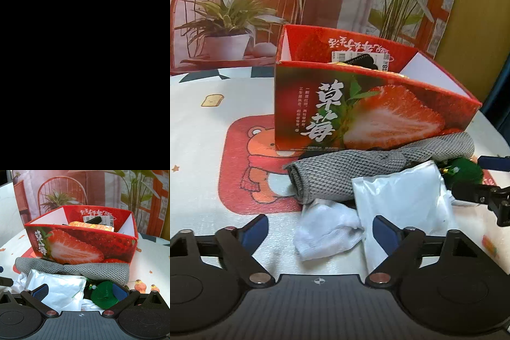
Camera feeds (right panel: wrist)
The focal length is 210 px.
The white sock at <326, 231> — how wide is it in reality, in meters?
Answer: 0.064 meters or so.
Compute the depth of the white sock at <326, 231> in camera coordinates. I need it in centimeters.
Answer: 18.0 centimeters.
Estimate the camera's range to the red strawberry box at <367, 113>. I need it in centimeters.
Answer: Depth: 23.0 centimeters.
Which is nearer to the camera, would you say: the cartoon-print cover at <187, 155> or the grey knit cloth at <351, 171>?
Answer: The grey knit cloth is closest.
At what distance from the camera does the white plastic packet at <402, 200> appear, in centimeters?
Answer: 21.1 centimeters from the camera.
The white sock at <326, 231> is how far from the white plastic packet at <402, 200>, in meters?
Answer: Roughly 0.092 meters.
